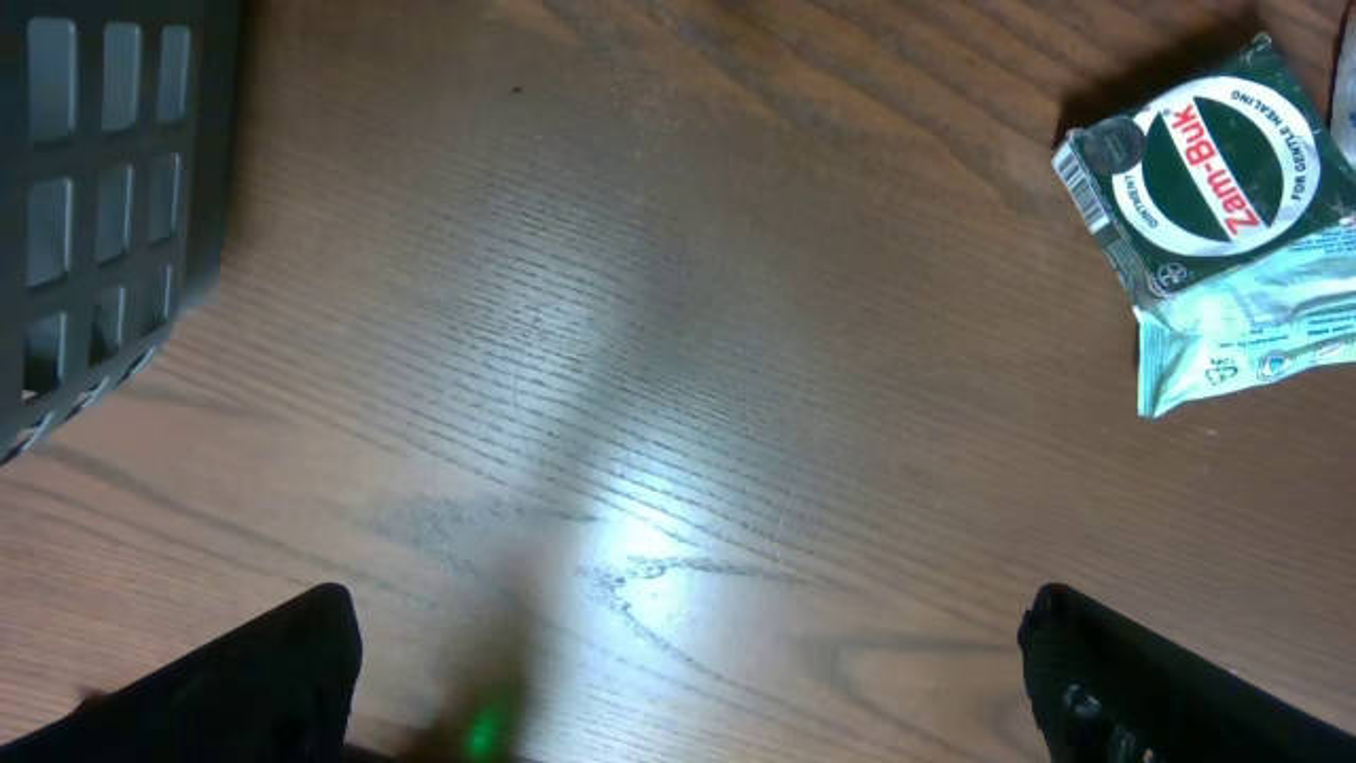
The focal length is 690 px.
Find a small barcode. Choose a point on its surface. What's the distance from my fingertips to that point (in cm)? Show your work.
Where the fingertips would meet: pixel (675, 627), depth ≈ 9.5 cm
Small barcode: pixel (1066, 162), depth ≈ 23.2 cm
Forward = object depth - fingertip depth = 23.2 - 9.5 = 13.7 cm
Right of the fingertips ≈ 13.1 cm
Down from the fingertips ≈ -10.9 cm
Total distance = √(forward² + right² + down²) = √(13.7² + 13.1² + (-10.9)²) = 21.9 cm
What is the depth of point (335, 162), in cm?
25.3
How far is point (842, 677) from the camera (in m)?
0.340
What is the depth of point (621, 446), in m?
0.294
